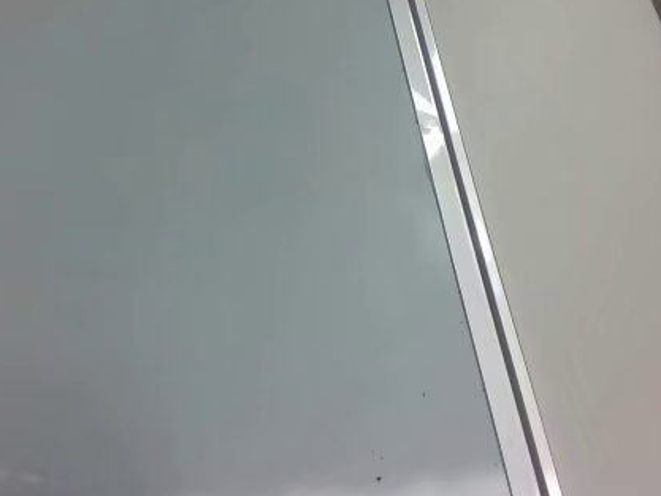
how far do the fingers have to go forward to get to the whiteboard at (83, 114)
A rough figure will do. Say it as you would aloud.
Twelve inches

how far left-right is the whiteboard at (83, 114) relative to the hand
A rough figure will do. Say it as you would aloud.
Left by three inches

